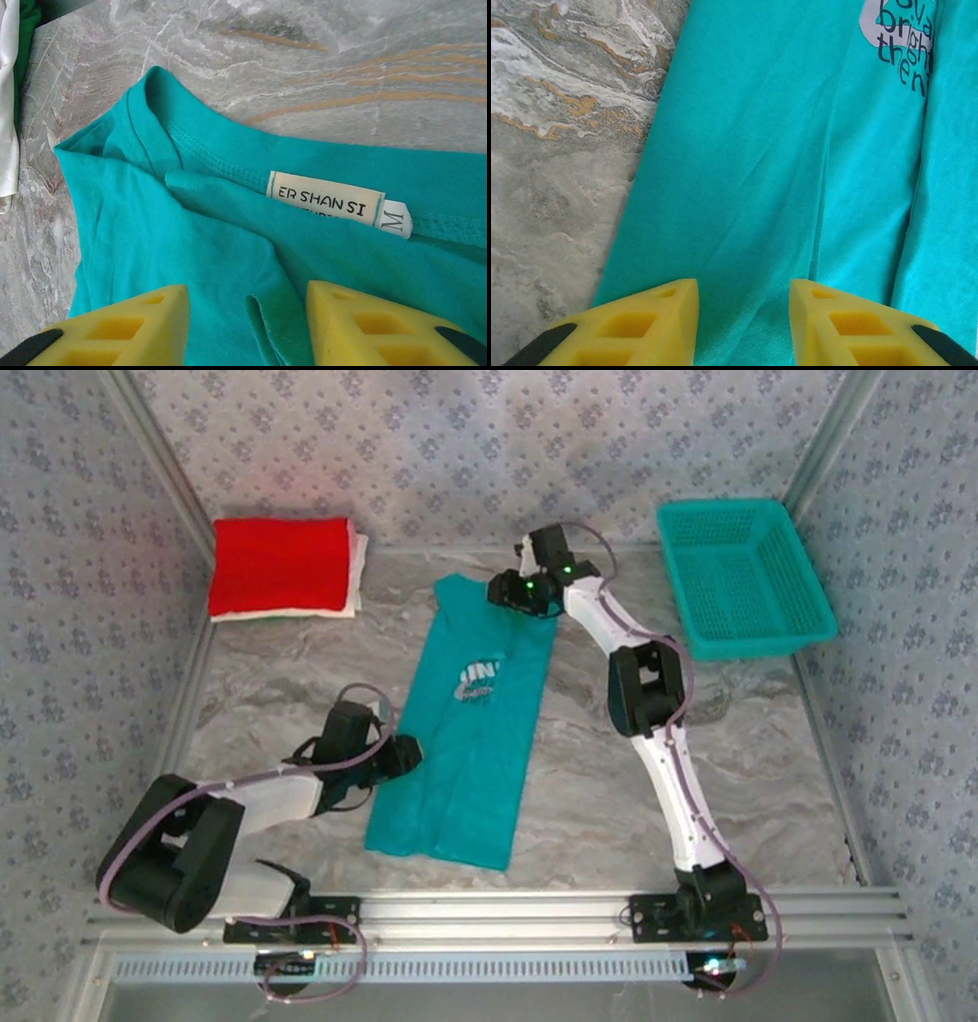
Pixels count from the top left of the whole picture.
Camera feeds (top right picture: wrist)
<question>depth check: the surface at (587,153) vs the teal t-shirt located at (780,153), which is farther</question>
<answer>That would be the teal t-shirt located at (780,153).</answer>
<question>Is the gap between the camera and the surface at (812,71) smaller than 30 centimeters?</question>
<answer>yes</answer>
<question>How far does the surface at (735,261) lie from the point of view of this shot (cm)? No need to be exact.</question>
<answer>I'd estimate 10 centimeters.</answer>
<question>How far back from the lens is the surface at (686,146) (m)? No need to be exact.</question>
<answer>Depth: 0.09 meters.</answer>
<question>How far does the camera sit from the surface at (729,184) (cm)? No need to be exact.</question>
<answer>I'd estimate 10 centimeters.</answer>
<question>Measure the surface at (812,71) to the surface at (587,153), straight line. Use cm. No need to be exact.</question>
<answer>~10 centimeters</answer>
